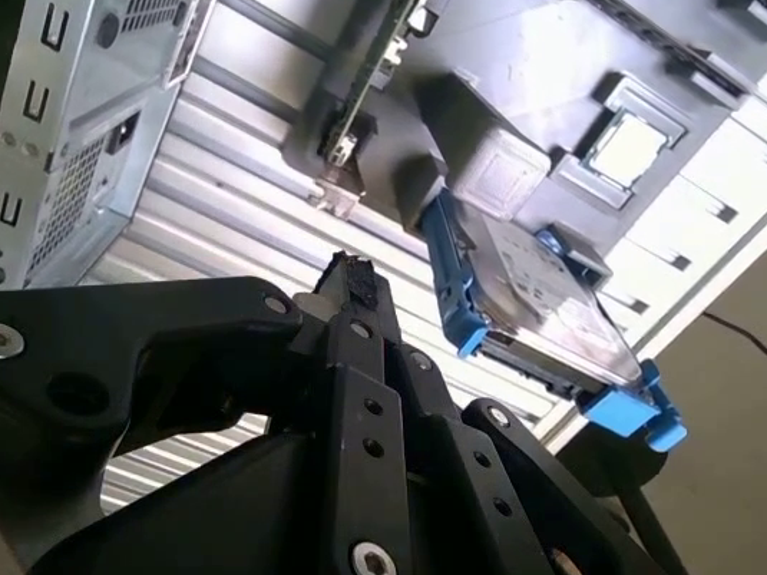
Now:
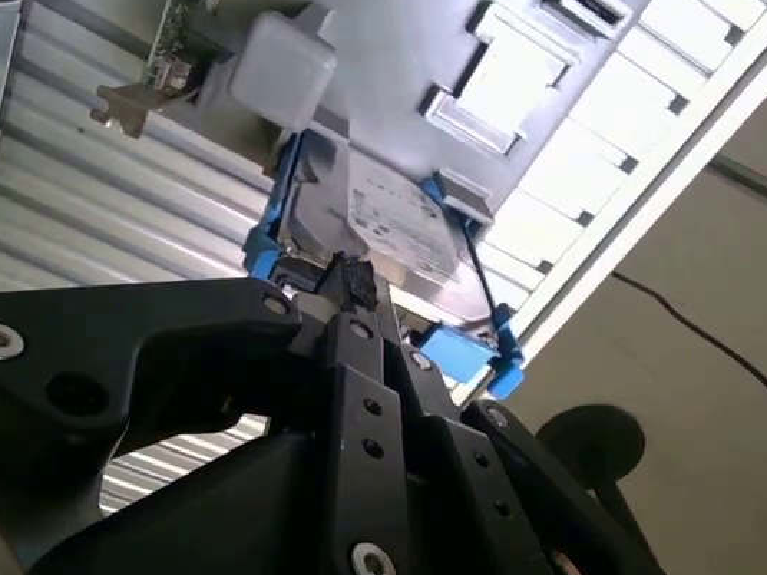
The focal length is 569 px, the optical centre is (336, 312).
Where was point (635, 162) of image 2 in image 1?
[735, 213]
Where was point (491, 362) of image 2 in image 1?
[650, 419]
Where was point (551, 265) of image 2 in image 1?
[646, 306]
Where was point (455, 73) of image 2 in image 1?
[578, 136]
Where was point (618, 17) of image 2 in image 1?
[744, 92]
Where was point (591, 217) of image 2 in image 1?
[687, 262]
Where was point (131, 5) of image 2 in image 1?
[281, 73]
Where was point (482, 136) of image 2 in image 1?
[599, 193]
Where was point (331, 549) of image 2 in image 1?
on the gripper
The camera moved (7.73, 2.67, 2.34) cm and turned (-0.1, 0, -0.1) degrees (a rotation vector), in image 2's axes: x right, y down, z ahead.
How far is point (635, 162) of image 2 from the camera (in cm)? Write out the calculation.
In image 1: (735, 213)
Lens distortion: small
Corrected for the turn = (735, 213) rotated by (0.1, 0, 0.1) degrees = (735, 213)
Disparity in x = 735 − 635 = 100 px
Pixels from centre = 735 − 336 = 399 px
Depth = (focal length × move right − pixels from centre × move ahead) ÷ disparity = (569 × 7.73 − 399 × 2.34) ÷ 100 = (4398.37 − 933.66) ÷ 100 = 3464.71 ÷ 100 = 34.6 cm
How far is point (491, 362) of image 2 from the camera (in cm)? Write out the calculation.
In image 1: (650, 419)
Lens distortion: small
Corrected for the turn = (650, 419) rotated by (0.1, 0, 0.1) degrees = (650, 419)
Disparity in x = 650 − 491 = 159 px
Pixels from centre = 650 − 336 = 314 px
Depth = (focal length × move right − pixels from centre × move ahead) ÷ disparity = (569 × 7.73 − 314 × 2.34) ÷ 159 = (4398.37 − 734.76) ÷ 159 = 3663.61 ÷ 159 = 23.0 cm
